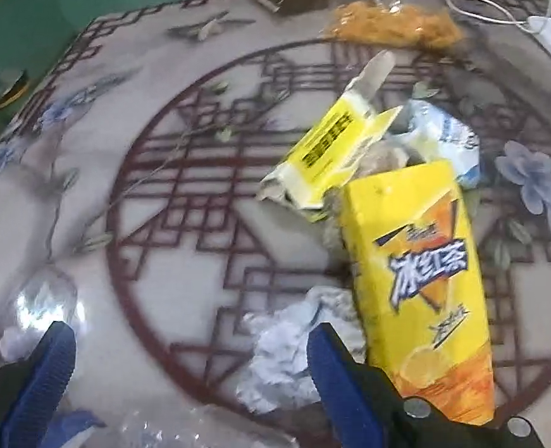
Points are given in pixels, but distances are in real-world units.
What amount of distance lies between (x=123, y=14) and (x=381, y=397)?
0.739 metres

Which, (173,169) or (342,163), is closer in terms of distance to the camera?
(342,163)

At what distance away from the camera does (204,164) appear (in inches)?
13.08

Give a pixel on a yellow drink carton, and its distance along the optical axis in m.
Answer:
(418,279), 0.169 m

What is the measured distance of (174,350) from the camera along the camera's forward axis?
9.25 inches

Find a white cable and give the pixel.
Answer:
(500,13)

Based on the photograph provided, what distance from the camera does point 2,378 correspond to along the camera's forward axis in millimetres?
73

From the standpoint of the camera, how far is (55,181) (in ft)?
1.142

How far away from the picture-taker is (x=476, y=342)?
0.540 ft

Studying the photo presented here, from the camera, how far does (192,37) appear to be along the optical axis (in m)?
0.496

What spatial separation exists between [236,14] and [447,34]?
30.5 cm

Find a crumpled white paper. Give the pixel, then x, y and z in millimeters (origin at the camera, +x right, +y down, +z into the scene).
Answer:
(285,348), at (7, 61, 186)

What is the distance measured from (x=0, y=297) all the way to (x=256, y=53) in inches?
15.22

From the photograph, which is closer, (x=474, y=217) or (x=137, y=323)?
(x=137, y=323)

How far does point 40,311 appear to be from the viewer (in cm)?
25.9

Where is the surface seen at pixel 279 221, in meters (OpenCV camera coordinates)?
(0.003, -0.002, 0.287)

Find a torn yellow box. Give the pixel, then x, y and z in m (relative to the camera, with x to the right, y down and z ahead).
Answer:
[336,146], at (0.047, -0.057, 0.287)

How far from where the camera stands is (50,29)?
2124 millimetres

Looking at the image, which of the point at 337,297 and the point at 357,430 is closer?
the point at 357,430

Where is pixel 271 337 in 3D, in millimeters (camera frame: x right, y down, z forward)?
(-1, 57, 191)

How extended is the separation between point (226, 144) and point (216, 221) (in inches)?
3.40

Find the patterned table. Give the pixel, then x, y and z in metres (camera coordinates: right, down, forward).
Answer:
[190,159], at (-0.075, -0.058, 0.340)
